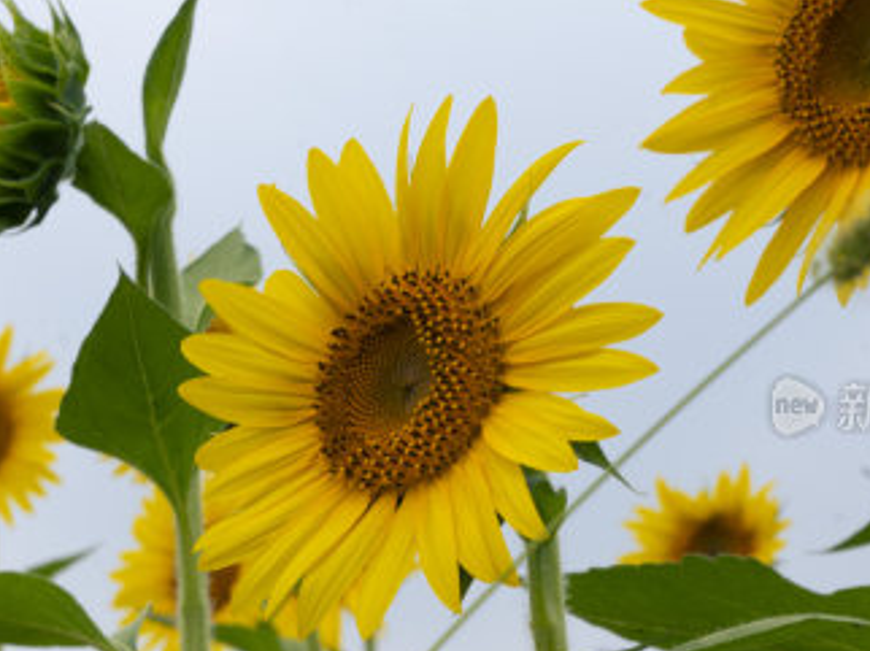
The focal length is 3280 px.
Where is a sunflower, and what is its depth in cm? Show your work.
Position in the image: (406, 376)
Endpoints: (255, 609), (557, 149)
Apparent span = sqrt((557 - 255)^2 + (609 - 149)^2) = 550 px
Actual span: about 18.4 cm
Distance from the camera = focal length * actual span / apparent span = 3280 * 18.4 / 550 = 109.7 cm
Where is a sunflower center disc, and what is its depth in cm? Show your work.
Position in the image: (409, 382)
Endpoints: (357, 484), (457, 279)
Apparent span = sqrt((457 - 357)^2 + (484 - 279)^2) = 228 px
Actual span: about 7.7 cm
Distance from the camera = focal length * actual span / apparent span = 3280 * 7.7 / 228 = 110.8 cm
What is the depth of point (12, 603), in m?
1.15
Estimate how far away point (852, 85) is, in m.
1.17
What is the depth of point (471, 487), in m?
1.05
